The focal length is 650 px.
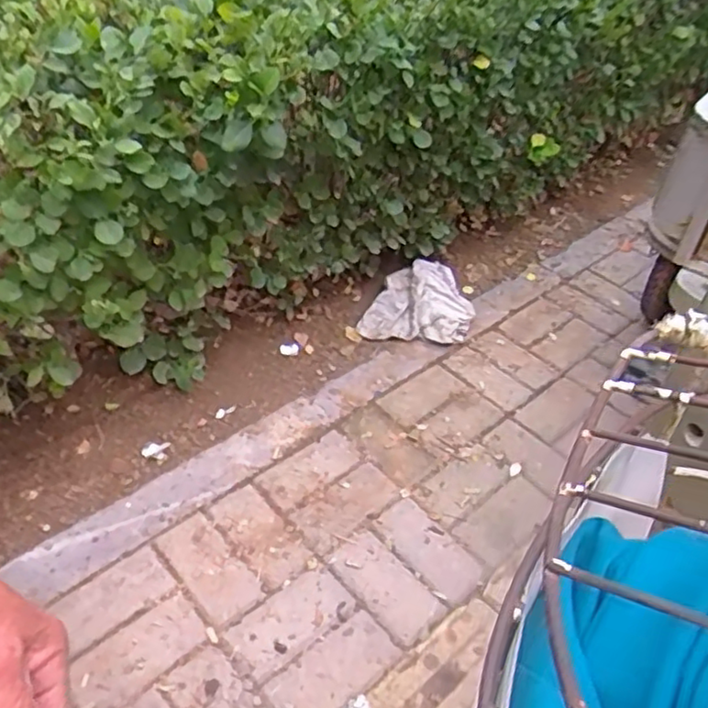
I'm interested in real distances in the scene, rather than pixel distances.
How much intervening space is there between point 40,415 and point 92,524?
0.266 meters

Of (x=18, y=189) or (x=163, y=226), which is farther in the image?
(x=163, y=226)

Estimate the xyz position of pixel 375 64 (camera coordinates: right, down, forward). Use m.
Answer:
(0.040, -0.531, 1.196)

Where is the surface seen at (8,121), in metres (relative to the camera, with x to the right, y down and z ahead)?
(-0.414, -0.279, 0.783)

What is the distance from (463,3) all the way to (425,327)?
0.674 meters

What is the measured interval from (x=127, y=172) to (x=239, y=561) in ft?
2.063

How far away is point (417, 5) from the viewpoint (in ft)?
4.134

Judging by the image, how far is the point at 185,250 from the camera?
1069 millimetres

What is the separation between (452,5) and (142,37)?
0.598 metres

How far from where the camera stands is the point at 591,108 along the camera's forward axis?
2.081 m

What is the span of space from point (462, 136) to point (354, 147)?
0.359 meters

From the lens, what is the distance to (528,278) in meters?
1.793

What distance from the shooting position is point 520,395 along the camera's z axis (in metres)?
1.421

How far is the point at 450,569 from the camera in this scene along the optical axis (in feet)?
3.550

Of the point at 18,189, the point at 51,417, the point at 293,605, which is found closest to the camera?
the point at 18,189

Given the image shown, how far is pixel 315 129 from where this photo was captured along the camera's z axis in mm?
1193

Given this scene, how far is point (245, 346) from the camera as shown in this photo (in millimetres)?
1461

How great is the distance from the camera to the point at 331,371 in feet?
4.719

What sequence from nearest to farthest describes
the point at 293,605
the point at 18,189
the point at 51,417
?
the point at 18,189
the point at 293,605
the point at 51,417

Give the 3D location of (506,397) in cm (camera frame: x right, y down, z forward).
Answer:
(33.1, 9.4, 141.4)

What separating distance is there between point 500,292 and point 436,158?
0.457m

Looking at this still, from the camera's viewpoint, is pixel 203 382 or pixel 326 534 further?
pixel 203 382

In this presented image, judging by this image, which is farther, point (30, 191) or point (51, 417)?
point (51, 417)
